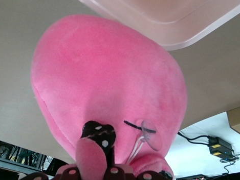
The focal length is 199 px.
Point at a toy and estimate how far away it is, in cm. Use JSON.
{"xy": [110, 82], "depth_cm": 18.5}
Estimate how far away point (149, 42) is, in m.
0.215
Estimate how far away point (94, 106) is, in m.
0.177
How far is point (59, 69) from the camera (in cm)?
19.3
